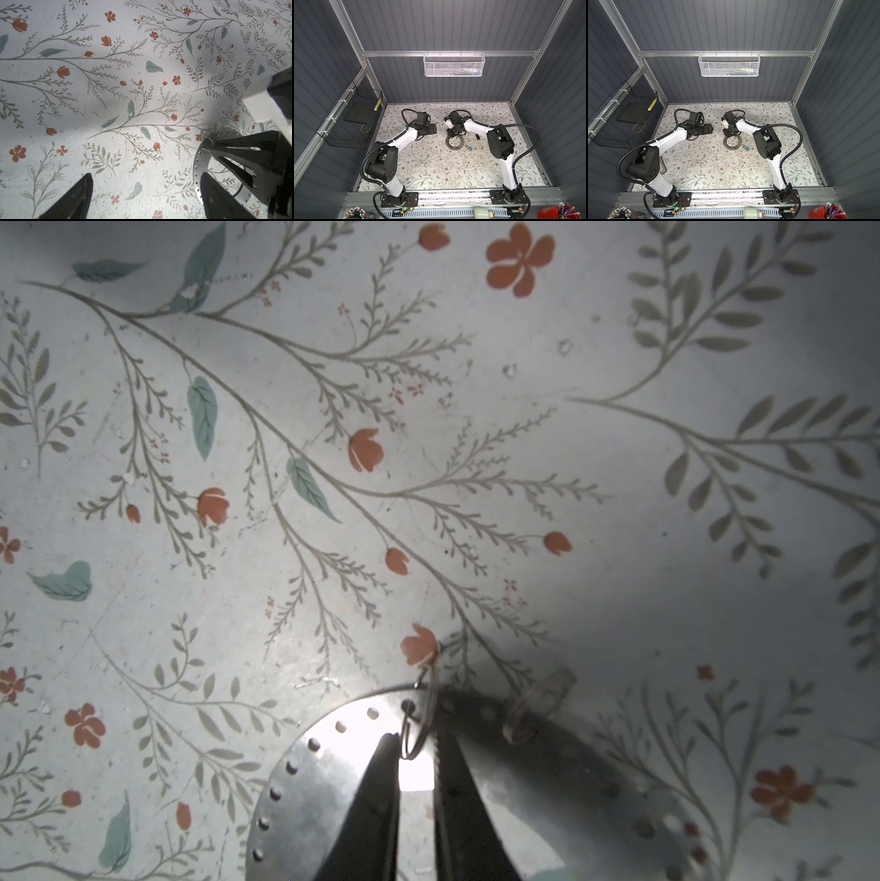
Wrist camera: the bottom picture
| point [503, 640] observed depth | 0.105 meters |
| front-most of point [590, 339], point [476, 849] | Point [476, 849] |
| depth at point [562, 433] | 0.098 meters |
| nearest pick (point [57, 644], point [816, 531]) | Point [816, 531] |
| point [826, 650] distance to camera | 0.096 meters |
| point [826, 650] to point [562, 433] straight line | 0.079 meters |
